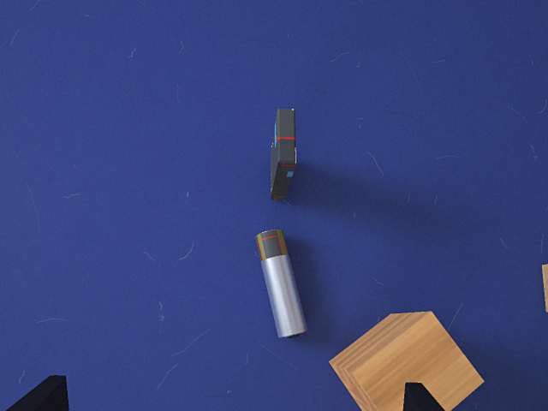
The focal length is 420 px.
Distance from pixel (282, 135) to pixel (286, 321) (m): 0.085m
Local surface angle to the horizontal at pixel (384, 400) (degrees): 0°
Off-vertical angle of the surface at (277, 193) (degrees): 0°
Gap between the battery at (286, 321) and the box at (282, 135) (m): 0.018m
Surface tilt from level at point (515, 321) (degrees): 0°
